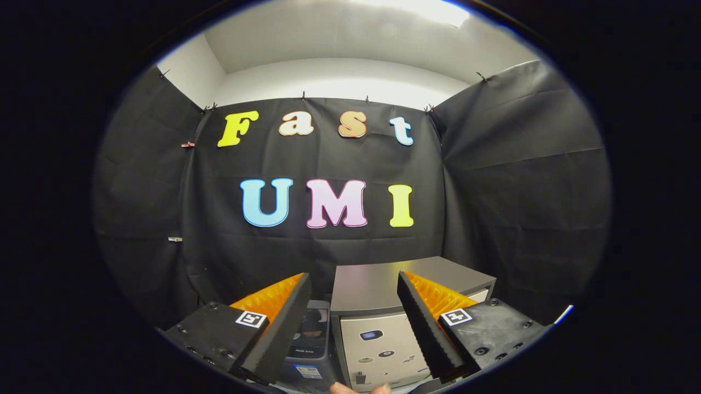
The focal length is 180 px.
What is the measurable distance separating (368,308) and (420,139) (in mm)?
1281

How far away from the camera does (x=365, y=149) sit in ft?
3.68

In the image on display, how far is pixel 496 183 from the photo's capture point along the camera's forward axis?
737 millimetres

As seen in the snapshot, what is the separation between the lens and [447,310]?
0.256 ft

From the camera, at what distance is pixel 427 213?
3.563 ft

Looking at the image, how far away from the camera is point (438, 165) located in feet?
3.79

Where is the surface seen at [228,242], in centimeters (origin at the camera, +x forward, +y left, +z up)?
(83.6, 73.7, -25.3)

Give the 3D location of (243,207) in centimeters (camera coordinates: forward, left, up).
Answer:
(90.6, 65.3, -1.9)

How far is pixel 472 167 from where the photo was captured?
899 mm

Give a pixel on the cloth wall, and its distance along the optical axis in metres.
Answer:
[328, 246], 0.969 metres

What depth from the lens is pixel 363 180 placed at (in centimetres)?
108.4

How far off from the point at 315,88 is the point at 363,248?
1.44 m

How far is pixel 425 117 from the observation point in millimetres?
1253

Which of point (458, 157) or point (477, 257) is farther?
point (458, 157)

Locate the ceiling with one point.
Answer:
(427, 11)

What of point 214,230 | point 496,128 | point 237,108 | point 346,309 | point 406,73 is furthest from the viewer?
point 406,73

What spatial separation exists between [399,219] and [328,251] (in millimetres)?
477

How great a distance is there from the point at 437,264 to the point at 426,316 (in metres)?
0.49

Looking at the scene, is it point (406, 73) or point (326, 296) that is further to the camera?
point (406, 73)
